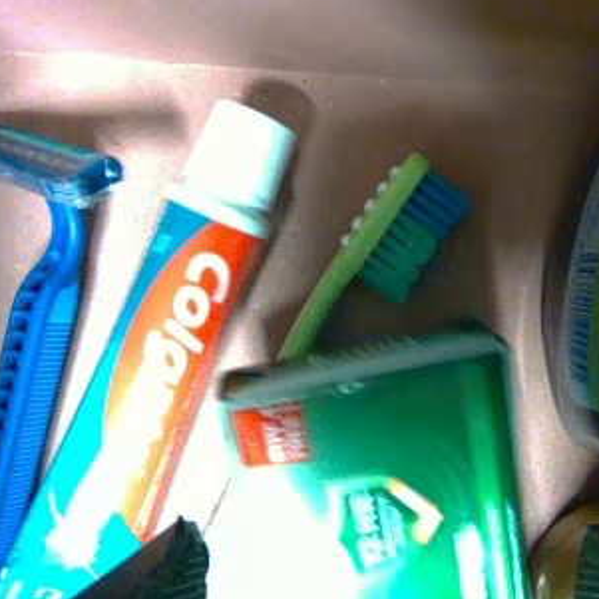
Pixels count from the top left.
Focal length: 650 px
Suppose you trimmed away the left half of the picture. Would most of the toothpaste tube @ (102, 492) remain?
No
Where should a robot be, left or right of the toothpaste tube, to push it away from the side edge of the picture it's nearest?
Left
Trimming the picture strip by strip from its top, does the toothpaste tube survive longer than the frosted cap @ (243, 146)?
Yes
